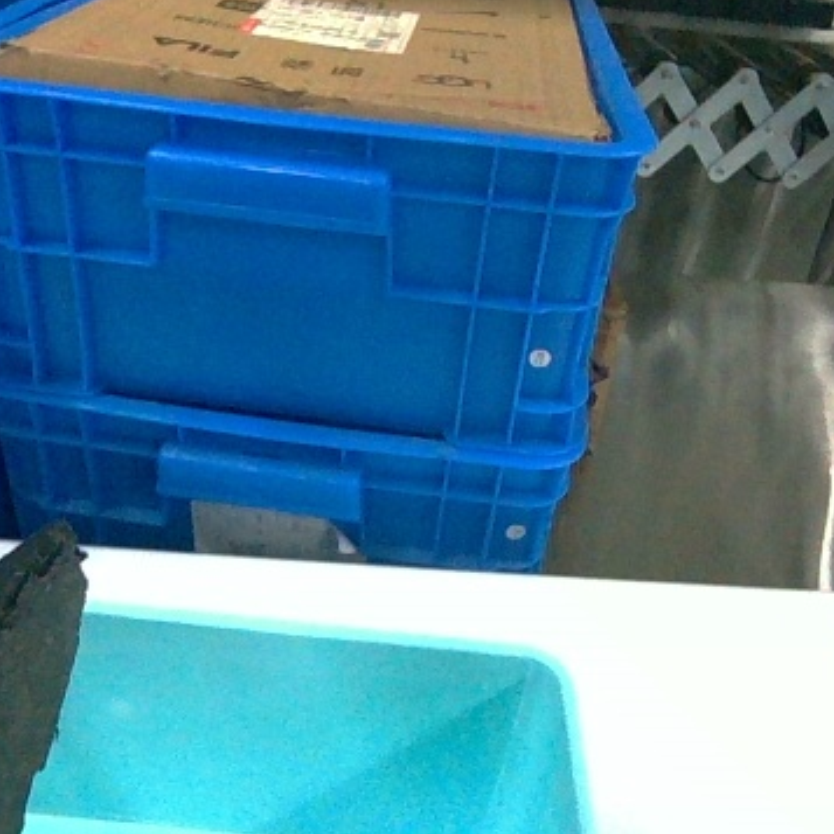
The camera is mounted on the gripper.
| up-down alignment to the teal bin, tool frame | Down: 8.0 inches. |
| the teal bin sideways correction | Left: 2.4 inches. |
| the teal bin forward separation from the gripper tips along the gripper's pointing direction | 4.9 inches. |
